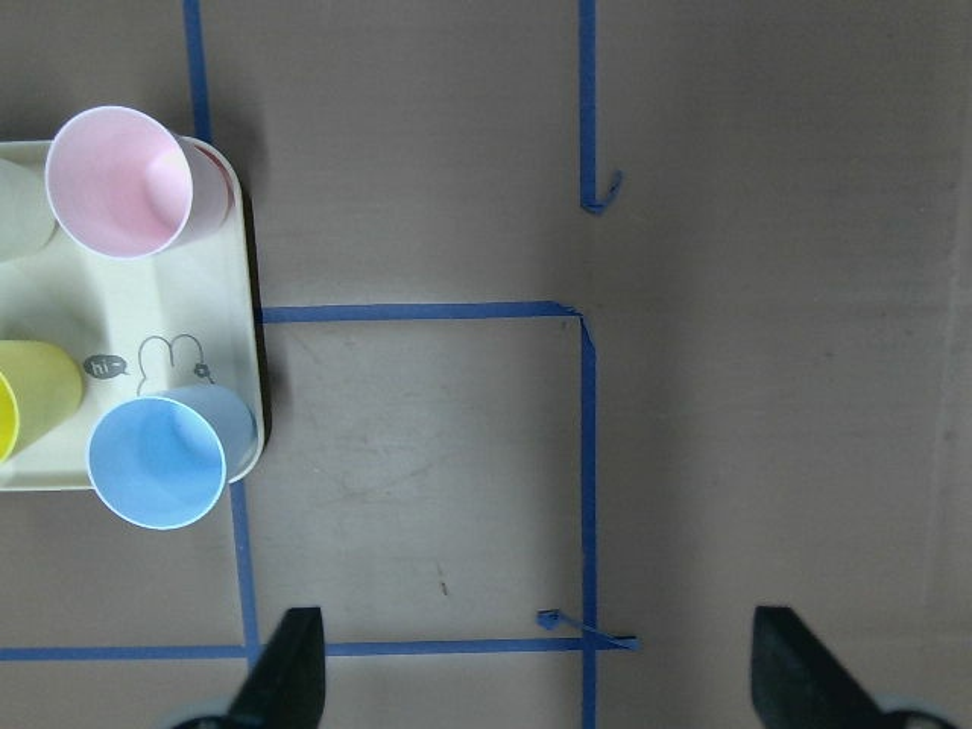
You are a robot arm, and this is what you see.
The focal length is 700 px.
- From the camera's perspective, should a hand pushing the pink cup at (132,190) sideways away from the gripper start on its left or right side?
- right
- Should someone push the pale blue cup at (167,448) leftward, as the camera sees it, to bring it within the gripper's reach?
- no
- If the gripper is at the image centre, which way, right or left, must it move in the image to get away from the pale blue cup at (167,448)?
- right
